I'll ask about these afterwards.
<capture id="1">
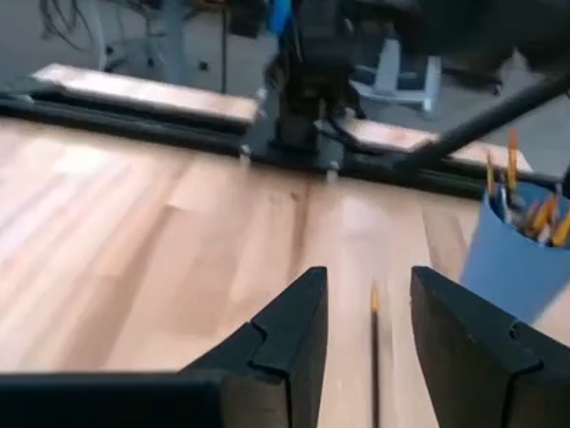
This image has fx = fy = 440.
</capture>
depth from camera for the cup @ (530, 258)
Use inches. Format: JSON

{"value_in": 10.9}

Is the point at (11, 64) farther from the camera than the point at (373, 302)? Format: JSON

{"value": true}

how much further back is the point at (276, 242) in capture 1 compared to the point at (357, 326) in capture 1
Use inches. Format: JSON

{"value_in": 3.0}

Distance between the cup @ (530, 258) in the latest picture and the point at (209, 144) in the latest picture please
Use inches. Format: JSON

{"value_in": 15.6}

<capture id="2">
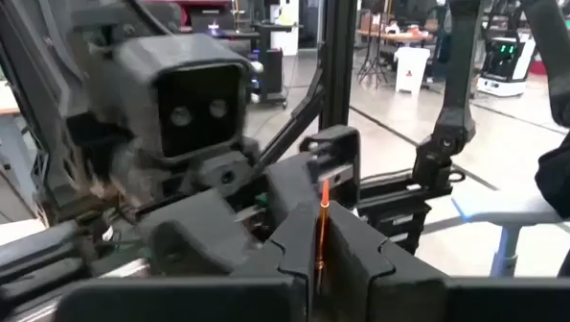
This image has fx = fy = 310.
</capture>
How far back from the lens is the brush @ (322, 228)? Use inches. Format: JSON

{"value_in": 3.8}

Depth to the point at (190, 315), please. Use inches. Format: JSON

{"value_in": 1.4}

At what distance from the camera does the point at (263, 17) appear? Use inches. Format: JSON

{"value_in": 145.8}

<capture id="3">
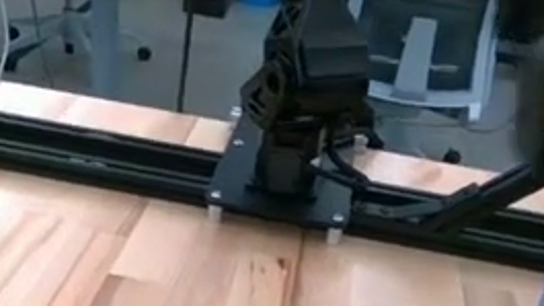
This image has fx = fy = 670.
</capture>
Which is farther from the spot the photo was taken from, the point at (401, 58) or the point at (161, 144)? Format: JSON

{"value": "point at (401, 58)"}

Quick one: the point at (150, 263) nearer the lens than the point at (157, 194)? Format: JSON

{"value": true}

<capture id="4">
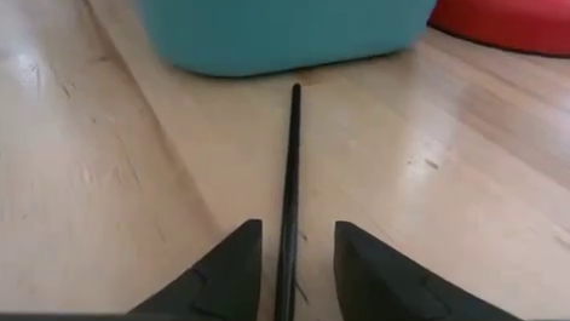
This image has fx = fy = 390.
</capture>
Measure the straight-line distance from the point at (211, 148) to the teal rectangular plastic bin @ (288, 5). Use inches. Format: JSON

{"value_in": 3.1}

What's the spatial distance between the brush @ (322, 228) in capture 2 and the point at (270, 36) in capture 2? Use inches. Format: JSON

{"value_in": 152.5}

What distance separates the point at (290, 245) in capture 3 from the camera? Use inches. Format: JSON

{"value_in": 22.2}

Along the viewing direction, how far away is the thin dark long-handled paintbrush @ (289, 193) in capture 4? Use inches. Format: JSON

{"value_in": 5.5}

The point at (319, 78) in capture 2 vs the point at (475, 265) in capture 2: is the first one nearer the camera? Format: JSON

{"value": true}

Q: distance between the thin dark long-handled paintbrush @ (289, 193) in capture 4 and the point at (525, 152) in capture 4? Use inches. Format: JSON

{"value_in": 4.2}

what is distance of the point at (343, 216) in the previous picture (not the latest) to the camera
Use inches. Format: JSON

{"value_in": 22.7}

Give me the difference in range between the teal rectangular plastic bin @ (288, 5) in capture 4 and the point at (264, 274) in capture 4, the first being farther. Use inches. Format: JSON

{"value_in": 2.8}

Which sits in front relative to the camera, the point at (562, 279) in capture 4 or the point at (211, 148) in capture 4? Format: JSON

{"value": "point at (562, 279) in capture 4"}

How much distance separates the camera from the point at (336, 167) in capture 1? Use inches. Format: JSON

{"value_in": 20.8}

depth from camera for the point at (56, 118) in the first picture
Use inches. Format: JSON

{"value_in": 22.3}

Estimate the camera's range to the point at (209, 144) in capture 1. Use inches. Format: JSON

{"value_in": 21.9}

